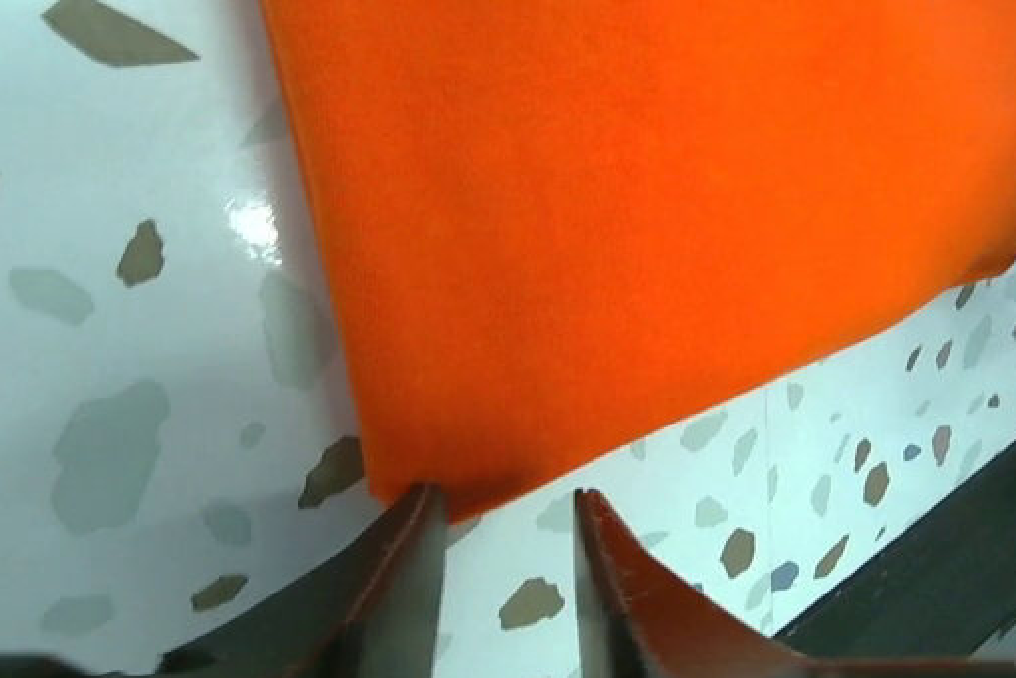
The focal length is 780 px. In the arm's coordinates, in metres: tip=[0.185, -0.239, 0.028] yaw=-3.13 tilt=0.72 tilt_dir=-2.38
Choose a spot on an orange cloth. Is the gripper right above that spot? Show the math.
Orange cloth: pixel (645, 146)
Going straight down, the gripper lands at: (482, 479)
Offset right in the picture ≈ 0.036 m
Offset up in the picture ≈ 0.063 m
Picture right, in the arm's axes = (cos(yaw), sin(yaw)) = (cos(-3.13), sin(-3.13)) = (-1.000, -0.012)
Picture up, in the arm's axes = (-sin(yaw), cos(yaw)) = (0.012, -1.000)
Move = offset right * picture right + offset up * picture up = 0.036 * (-1.000, -0.012) + 0.063 * (0.012, -1.000) = (-0.035, -0.063) m
New position = tip + move = (0.185, -0.239) + (-0.035, -0.063) = (0.150, -0.302) m
Distance to move = sqrt((-0.035)^2 + (-0.063)^2) = 0.072 m
Lined up (within 0.02 m)? 0.072 >= 0.02, so no
